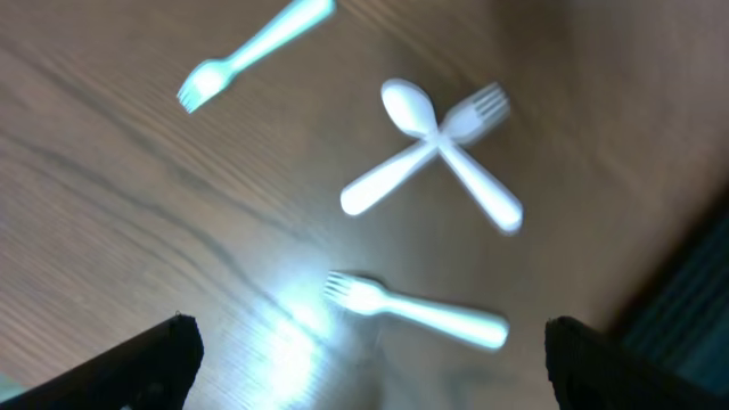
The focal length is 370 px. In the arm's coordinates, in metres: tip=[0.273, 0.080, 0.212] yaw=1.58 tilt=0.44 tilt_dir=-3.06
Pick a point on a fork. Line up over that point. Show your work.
Fork: at (474, 326)
Spot straight below the gripper: (374, 241)
Offset right in the picture ≈ 0.085 m
Offset up in the picture ≈ -0.072 m
Picture right, in the arm's axes = (cos(yaw), sin(yaw)) = (cos(1.58), sin(1.58)) = (-0.009, 1.000)
Picture up, in the arm's axes = (-sin(yaw), cos(yaw)) = (-1.000, -0.009)
Move = offset right · picture right + offset up · picture up = 0.085 · (-0.009, 1.000) + (-0.072) · (-1.000, -0.009) = (0.071, 0.086) m
Target = tip + move = (0.273, 0.080) + (0.071, 0.086) = (0.344, 0.166) m
Length of the move = √(0.071² + 0.086²) = 0.112 m
Lined up to begin with (within 0.02 m)? 0.112 ≥ 0.02, so no
